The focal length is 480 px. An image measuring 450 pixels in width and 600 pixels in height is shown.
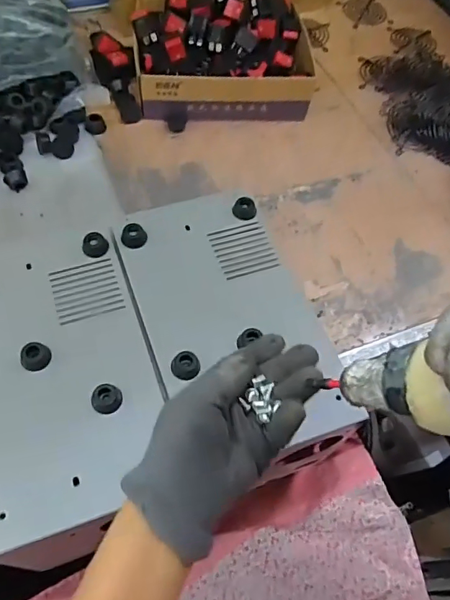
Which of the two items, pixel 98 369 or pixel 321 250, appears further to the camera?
pixel 321 250

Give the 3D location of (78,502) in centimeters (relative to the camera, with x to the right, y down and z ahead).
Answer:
(-11.1, 15.3, 35.8)

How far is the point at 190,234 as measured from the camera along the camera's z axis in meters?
0.49

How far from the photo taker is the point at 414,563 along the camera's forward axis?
509mm

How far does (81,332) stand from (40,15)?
40.5cm

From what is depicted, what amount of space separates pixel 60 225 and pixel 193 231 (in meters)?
0.14

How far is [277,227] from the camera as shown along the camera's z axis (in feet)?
1.71

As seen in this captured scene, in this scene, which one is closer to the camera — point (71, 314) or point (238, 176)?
point (71, 314)

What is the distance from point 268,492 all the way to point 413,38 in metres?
0.65

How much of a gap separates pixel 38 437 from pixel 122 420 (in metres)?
0.07

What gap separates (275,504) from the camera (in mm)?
523

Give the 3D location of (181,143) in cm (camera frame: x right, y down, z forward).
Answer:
(-5.1, -18.3, 57.2)

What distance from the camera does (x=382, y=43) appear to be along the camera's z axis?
0.69 m

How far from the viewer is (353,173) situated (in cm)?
57.0

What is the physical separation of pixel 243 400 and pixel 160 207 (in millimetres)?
261

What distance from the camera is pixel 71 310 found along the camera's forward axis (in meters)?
0.43

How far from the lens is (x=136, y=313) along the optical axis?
43.9cm

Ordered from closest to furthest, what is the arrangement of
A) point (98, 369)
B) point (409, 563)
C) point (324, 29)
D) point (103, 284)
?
point (98, 369), point (103, 284), point (409, 563), point (324, 29)

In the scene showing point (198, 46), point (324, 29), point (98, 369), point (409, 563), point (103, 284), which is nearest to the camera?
point (98, 369)

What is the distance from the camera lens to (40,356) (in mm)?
404

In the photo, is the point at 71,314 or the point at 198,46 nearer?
the point at 71,314

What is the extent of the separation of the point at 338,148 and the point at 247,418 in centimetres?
39.4

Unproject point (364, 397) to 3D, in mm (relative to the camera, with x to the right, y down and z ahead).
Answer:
(67, 47, 231)
